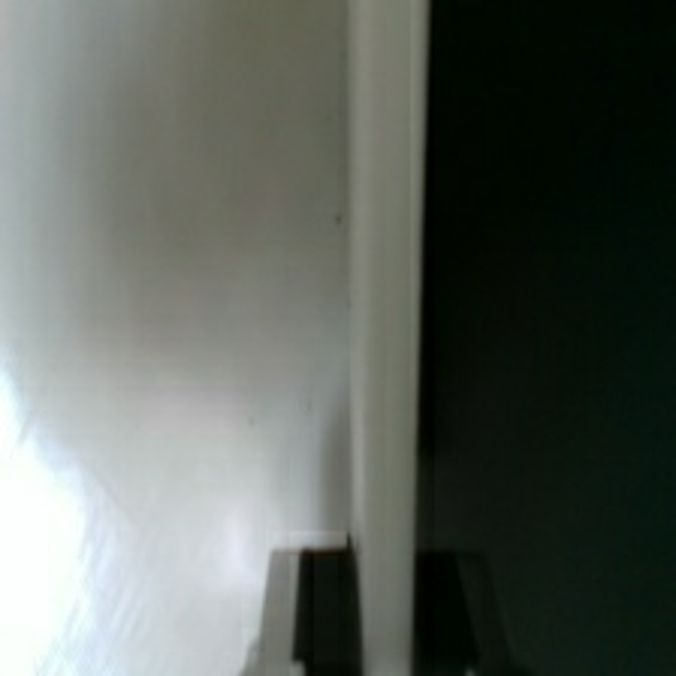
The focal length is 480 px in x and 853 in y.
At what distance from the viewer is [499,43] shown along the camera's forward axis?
0.098 meters

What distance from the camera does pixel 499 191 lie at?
0.104 meters

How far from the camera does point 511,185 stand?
10.4 centimetres

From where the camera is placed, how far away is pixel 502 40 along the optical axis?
0.098m

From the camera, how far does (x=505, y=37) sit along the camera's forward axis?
0.098 m

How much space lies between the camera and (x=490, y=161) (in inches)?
4.03
